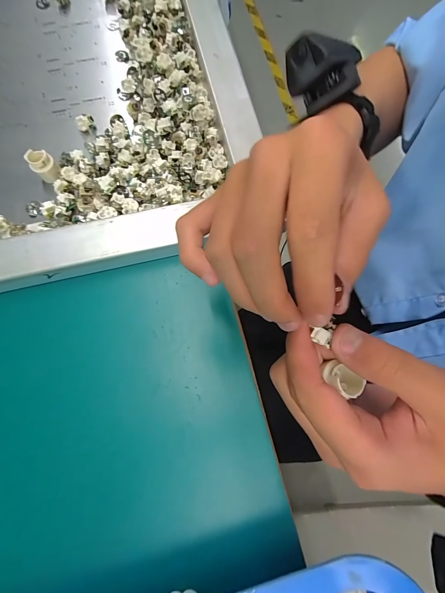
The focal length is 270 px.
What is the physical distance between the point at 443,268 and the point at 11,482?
19.44 inches

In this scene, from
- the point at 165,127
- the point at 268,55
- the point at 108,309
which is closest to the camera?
the point at 165,127

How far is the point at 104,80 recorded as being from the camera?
29.7 centimetres

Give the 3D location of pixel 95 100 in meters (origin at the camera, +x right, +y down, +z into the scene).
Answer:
(-0.138, -0.213, 0.290)

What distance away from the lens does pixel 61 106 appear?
0.29m

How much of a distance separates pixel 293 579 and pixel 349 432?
4.79 inches

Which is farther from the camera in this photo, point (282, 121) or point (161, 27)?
point (282, 121)

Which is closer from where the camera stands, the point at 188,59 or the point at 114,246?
the point at 114,246

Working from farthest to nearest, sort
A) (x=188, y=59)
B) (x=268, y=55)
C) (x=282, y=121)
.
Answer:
(x=282, y=121) > (x=268, y=55) > (x=188, y=59)

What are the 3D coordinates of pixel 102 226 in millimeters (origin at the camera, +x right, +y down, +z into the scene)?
(-103, -60, 228)

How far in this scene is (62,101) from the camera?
288mm

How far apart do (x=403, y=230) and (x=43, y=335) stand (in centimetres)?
51.0

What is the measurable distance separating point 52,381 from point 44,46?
16.89 inches

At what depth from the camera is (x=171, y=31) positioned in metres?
0.28

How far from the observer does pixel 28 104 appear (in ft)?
0.94

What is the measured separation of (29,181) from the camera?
0.26 m

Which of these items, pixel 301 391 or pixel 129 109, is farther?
pixel 129 109

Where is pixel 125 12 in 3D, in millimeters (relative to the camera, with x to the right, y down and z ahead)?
(-114, -331, 311)

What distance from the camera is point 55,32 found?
31.2cm

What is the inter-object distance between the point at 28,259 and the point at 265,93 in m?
1.72

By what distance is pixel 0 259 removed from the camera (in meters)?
0.22

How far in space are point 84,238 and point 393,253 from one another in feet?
1.00

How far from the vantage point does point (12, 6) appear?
32.1 cm
